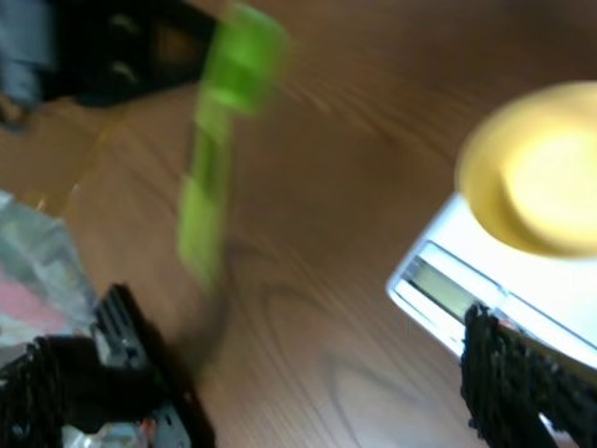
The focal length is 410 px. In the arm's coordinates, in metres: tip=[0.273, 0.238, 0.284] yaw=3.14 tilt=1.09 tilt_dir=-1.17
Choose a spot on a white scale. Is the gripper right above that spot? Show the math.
White scale: at (572, 300)
Spot straight below the gripper: (486, 427)
Gap right in the picture ≈ 0.078 m
Gap up in the picture ≈ 0.073 m
Picture right, in the arm's axes = (cos(yaw), sin(yaw)) = (cos(3.14), sin(3.14)) = (-1.000, 0.002)
Picture up, in the arm's axes = (-sin(yaw), cos(yaw)) = (-0.002, -1.000)
Move = gap right × picture right + gap up × picture up = 0.078 × (-1.000, 0.002) + 0.073 × (-0.002, -1.000) = (-0.078, -0.073) m
Goal = tip + move = (0.273, 0.238) + (-0.078, -0.073) = (0.195, 0.165) m
Distance to move = √((-0.078)² + (-0.073)²) = 0.107 m
Lined up (within 0.02 m)? 0.107 ≥ 0.02, so no
